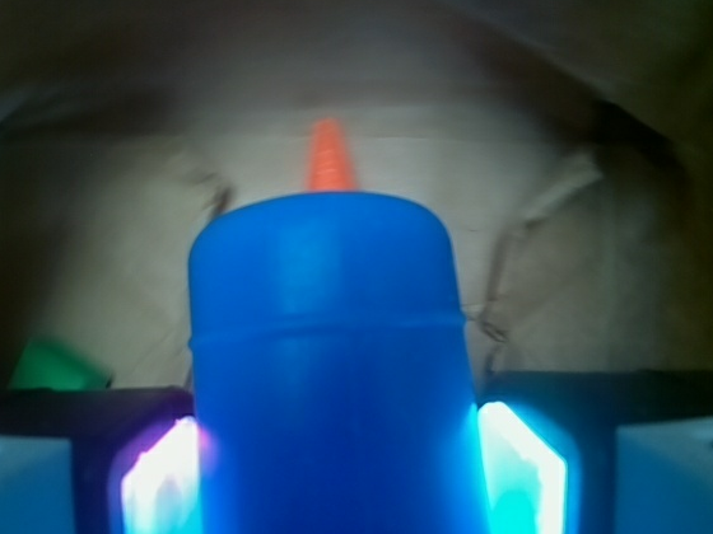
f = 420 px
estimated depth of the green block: 149mm
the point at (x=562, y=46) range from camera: 111mm
